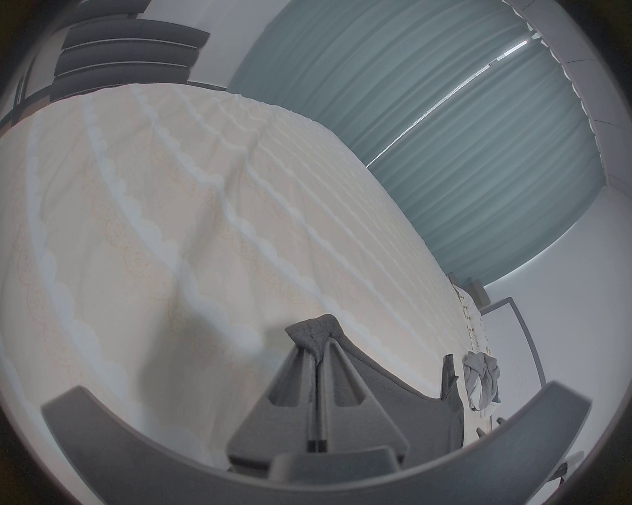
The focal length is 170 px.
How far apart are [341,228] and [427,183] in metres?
1.352

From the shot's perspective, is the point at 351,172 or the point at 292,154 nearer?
the point at 292,154

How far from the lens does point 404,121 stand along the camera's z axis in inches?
39.88

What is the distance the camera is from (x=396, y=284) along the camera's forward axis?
31.9 centimetres

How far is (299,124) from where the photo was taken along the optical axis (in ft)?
1.641

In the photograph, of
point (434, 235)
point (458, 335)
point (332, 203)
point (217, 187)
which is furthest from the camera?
point (434, 235)

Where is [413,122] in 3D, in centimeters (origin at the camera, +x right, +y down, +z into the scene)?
(75.2, -99.6, 98.8)

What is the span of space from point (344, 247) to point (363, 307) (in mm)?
92

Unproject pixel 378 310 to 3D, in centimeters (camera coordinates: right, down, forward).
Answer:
(8.9, 8.2, 22.8)

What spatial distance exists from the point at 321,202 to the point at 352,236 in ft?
0.259

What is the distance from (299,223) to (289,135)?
30.1cm

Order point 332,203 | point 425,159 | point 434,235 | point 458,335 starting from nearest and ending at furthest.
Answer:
point 332,203 < point 458,335 < point 425,159 < point 434,235

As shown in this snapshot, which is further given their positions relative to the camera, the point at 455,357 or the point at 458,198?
the point at 458,198

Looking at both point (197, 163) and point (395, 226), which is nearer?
point (197, 163)

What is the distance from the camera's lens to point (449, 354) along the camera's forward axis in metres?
0.343

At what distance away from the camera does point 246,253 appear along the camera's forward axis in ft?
0.461

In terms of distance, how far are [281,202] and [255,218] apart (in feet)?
0.176

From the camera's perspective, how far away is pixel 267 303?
0.425 ft

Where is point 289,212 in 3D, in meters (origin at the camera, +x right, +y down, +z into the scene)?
(-0.032, -0.050, 0.209)

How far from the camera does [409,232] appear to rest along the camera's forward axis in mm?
769

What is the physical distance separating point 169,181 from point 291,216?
0.137 meters

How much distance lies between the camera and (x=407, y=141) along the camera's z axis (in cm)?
108.2

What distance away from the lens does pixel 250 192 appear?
183mm
